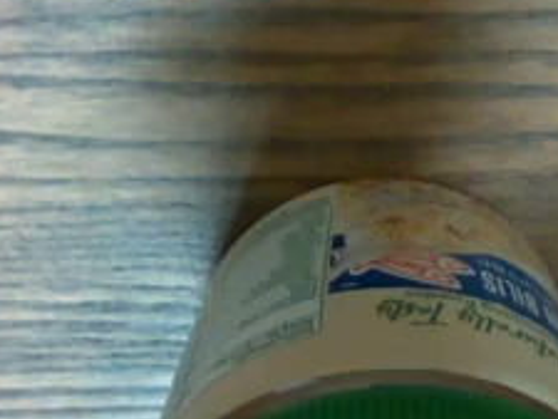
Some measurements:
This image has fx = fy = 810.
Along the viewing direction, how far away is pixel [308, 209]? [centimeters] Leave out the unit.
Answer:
13
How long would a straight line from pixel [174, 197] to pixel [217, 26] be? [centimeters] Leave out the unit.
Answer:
3
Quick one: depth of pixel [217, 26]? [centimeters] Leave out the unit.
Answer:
13
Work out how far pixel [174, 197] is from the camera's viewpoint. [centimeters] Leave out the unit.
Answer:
15
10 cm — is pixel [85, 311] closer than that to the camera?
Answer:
no
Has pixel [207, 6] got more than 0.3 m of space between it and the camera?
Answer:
no
